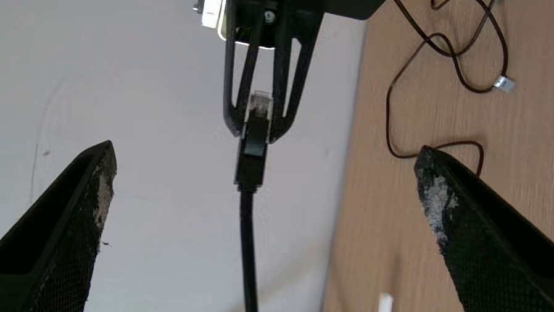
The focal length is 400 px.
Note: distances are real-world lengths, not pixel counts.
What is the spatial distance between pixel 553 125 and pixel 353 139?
0.828ft

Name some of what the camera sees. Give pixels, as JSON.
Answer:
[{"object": "cable", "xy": [247, 242]}]

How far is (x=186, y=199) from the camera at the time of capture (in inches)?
18.48

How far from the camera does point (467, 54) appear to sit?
17.93 inches

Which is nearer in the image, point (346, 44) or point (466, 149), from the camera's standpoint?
point (466, 149)

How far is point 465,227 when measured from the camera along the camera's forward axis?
99mm

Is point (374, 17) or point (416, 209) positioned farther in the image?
point (374, 17)

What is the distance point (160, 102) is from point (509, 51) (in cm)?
36.4

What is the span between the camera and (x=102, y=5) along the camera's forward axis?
1.478 feet

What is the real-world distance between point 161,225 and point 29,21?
266mm

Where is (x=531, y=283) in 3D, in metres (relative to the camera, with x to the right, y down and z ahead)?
(0.046, 0.023, 0.077)

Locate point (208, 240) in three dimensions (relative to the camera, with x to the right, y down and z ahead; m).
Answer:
(-0.083, 0.101, 0.477)

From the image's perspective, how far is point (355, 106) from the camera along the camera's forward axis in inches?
23.58

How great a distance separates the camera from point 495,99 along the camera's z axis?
413 millimetres

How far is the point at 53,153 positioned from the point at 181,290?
210mm

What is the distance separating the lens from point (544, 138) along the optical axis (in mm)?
364

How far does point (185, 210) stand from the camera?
468mm
